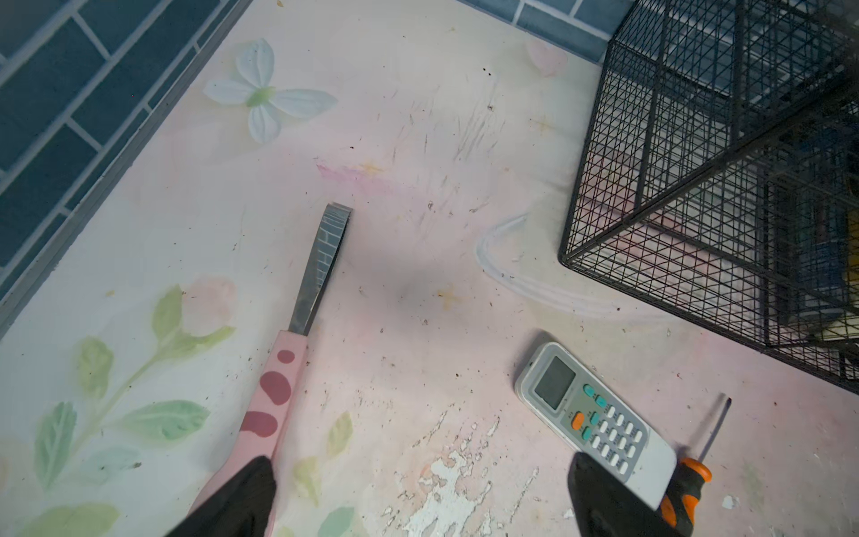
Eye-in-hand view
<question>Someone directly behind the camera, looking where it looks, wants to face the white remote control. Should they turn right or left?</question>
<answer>right</answer>
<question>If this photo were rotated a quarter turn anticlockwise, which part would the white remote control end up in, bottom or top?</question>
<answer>top</answer>
